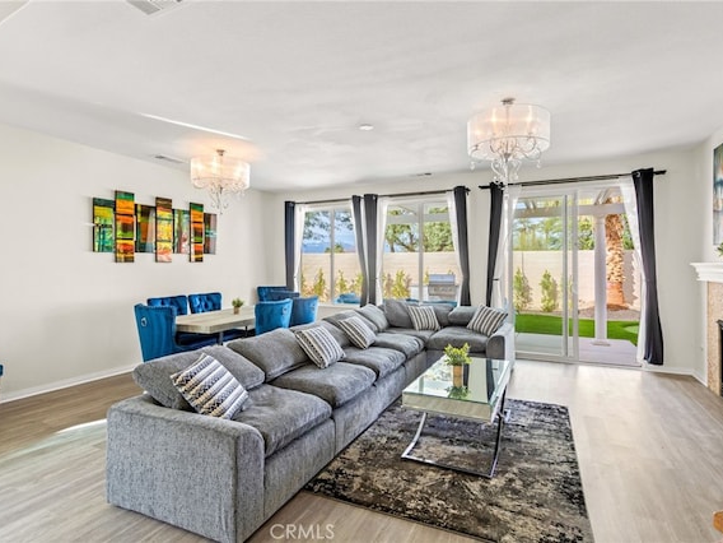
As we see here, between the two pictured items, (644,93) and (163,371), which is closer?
(163,371)

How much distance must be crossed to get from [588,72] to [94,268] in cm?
563

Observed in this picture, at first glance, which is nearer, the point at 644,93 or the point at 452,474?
the point at 452,474

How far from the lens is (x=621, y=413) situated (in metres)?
3.56

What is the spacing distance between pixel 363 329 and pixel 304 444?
1.96m

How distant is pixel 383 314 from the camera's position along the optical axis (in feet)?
18.0

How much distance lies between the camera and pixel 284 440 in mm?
2229

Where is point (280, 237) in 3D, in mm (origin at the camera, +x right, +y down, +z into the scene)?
(-1622, -680, 7777)

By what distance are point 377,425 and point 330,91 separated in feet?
9.35

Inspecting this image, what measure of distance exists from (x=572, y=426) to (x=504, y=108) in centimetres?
278

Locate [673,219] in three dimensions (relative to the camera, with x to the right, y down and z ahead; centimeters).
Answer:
(410, -68, 486)

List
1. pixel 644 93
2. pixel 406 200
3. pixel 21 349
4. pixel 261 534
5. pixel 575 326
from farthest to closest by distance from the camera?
1. pixel 406 200
2. pixel 575 326
3. pixel 21 349
4. pixel 644 93
5. pixel 261 534

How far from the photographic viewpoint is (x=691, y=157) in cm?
474

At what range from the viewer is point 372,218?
6732 millimetres

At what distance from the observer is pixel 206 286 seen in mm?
6393

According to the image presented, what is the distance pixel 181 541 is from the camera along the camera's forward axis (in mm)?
1990

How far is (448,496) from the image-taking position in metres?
2.30

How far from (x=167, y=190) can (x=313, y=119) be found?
3.14m

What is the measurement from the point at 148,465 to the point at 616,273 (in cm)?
761

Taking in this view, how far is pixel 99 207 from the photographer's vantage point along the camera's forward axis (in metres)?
4.94

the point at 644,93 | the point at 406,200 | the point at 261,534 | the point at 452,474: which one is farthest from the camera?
the point at 406,200

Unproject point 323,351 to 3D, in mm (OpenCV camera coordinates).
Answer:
(-333, 712, 3437)

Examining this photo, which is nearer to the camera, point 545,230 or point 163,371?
point 163,371
